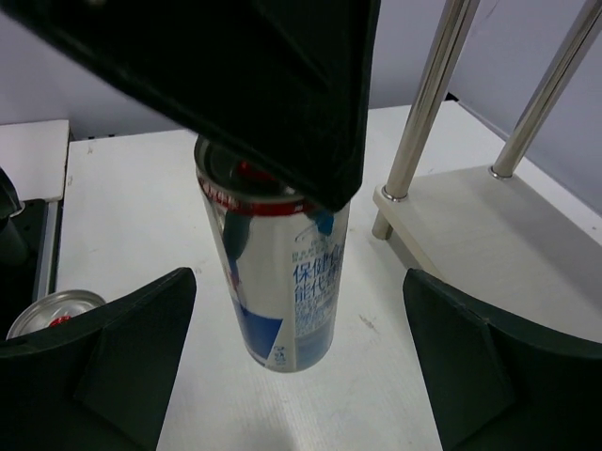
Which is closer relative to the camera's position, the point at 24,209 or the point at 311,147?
the point at 311,147

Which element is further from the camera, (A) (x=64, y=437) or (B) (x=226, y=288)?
(B) (x=226, y=288)

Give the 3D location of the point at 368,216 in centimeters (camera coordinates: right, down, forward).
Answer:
(9.1, -1.0, 48.1)

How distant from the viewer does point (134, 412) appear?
0.097 meters

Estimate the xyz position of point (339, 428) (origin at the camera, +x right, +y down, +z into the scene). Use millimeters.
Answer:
(33, 165, 297)

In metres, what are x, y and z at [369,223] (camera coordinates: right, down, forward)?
(0.091, -0.001, 0.472)

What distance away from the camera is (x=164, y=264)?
39.6cm

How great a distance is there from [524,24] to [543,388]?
2.439 ft

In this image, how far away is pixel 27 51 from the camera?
1.617ft

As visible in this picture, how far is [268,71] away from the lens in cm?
7.5

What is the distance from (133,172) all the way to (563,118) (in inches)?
25.97

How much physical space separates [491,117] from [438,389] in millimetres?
737

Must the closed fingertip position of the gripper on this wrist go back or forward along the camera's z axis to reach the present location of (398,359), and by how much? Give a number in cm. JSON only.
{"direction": "forward", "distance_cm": 19.6}

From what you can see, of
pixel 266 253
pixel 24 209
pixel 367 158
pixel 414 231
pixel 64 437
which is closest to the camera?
pixel 64 437

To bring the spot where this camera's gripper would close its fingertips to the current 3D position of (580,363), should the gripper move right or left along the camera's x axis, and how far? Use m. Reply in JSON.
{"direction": "right", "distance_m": 0.042}

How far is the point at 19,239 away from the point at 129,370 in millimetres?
353

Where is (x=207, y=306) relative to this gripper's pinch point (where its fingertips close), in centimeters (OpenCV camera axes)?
(-8.9, 6.1, 21.5)

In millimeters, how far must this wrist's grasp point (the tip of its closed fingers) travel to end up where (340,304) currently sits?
245

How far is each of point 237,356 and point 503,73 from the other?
67.4 centimetres

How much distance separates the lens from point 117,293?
1.197ft

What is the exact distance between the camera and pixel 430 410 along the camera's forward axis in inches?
12.37

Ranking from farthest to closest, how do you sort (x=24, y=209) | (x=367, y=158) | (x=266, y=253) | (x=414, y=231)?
1. (x=367, y=158)
2. (x=24, y=209)
3. (x=414, y=231)
4. (x=266, y=253)

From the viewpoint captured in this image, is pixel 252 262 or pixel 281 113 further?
pixel 252 262

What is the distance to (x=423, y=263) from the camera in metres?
0.361

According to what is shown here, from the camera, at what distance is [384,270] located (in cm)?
42.0

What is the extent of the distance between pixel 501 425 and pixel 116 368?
8.7cm

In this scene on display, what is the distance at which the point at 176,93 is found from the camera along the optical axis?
6.4cm
